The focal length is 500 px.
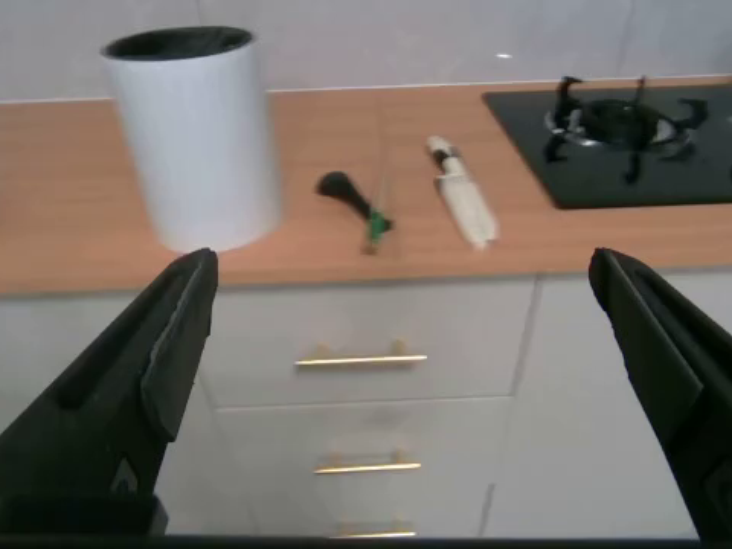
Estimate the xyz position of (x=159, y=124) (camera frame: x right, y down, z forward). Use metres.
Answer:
(-0.154, -0.112, 0.370)

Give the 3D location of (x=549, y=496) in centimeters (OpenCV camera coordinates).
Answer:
(25.5, 30.9, 68.8)

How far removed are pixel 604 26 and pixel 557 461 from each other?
2.122 feet

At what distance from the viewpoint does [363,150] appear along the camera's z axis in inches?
23.95

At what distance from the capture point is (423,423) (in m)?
0.58

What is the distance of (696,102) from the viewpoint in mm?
645

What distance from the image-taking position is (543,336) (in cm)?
49.1

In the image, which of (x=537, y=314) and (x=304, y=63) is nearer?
(x=537, y=314)

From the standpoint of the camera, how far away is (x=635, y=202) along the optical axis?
19.30 inches

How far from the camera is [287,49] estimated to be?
2.541 feet

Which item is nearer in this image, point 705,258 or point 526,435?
point 705,258

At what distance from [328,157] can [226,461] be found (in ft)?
1.29

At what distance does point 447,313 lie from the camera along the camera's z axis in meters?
0.47

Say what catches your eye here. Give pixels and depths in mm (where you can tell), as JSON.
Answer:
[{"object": "black spoon", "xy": [340, 192], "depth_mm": 500}, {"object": "black gas hob", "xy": [677, 138], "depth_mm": 595}, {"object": "white ribbed holder", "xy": [189, 138], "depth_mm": 380}, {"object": "white-handled knife", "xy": [461, 189], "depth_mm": 499}, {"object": "green band", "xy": [375, 226]}]

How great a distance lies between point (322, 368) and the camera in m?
0.51

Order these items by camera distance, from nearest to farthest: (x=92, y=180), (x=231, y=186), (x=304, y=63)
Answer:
(x=231, y=186) < (x=92, y=180) < (x=304, y=63)

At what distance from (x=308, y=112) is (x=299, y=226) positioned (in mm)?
317

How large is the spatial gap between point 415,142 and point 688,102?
374 mm
